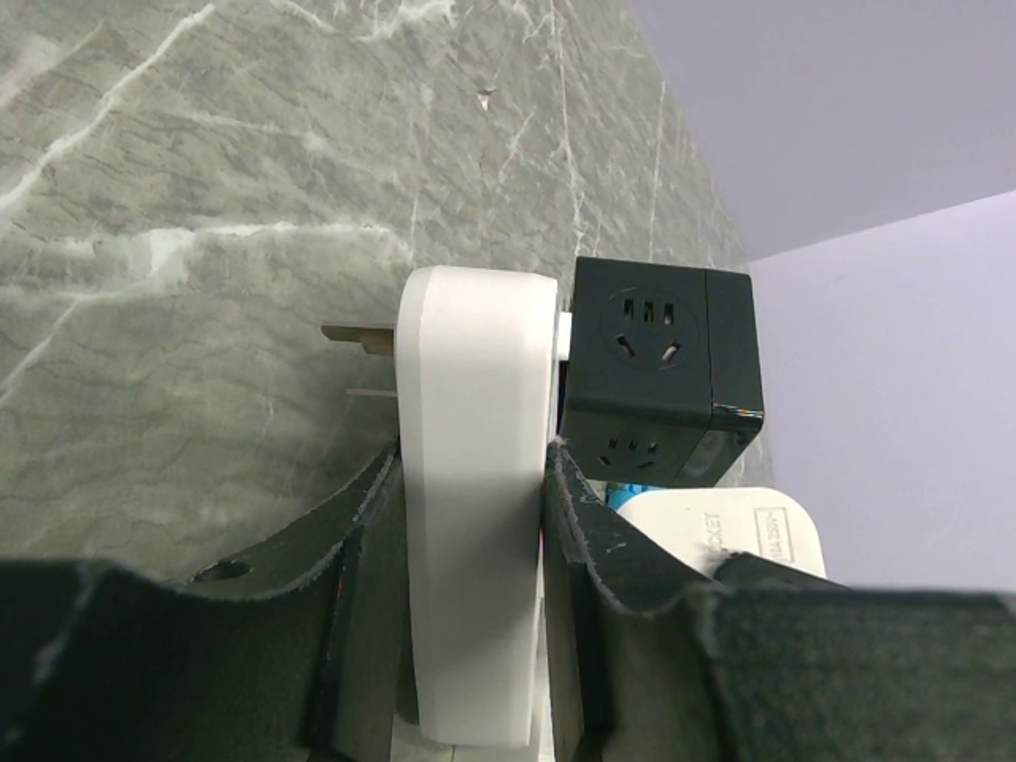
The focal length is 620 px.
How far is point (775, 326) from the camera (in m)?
0.823
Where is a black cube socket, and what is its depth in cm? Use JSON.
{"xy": [664, 377], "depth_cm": 18.4}
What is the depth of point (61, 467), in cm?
11.7
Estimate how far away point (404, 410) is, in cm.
12.8
